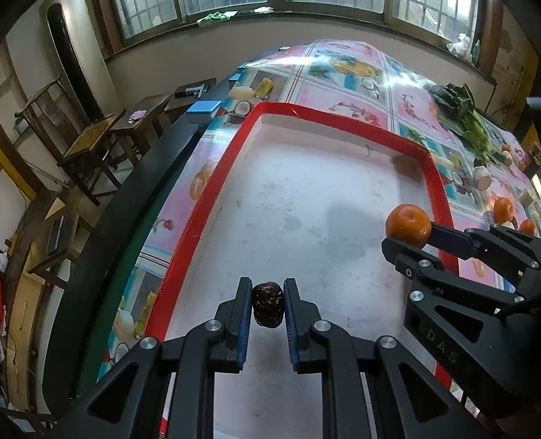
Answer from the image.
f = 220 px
Operator: How much distance separates the camera from the red-rimmed tray seen at (436, 187)? [inches] Round it. Just the number.
Robot: 6
Operator: Tell me the distance between the camera and the spot at pixel (401, 114). [inches] Round it. Just the number.
Robot: 10
Operator: The blue box seen at (204, 111) — depth? [inches] Round it. Just the number.
Robot: 9
Operator: Report the depth value at the spot at pixel (262, 310). [inches] Round it. Just the number.
Robot: 4
Operator: I need the depth offset of the spot at pixel (95, 124) relative to the spot at pixel (354, 264), please. [inches] Round it. Just the number.
Robot: 32
Operator: Let me know the depth of the spot at pixel (408, 239). [inches] Round it. Just the number.
Robot: 5
Operator: From this vantage point, how far off is the spot at pixel (134, 95)? [inches] Round it. Just the number.
Robot: 47
Operator: The spot at pixel (405, 339) is how far from the camera? [inches] Round it. Just the number.
Robot: 5
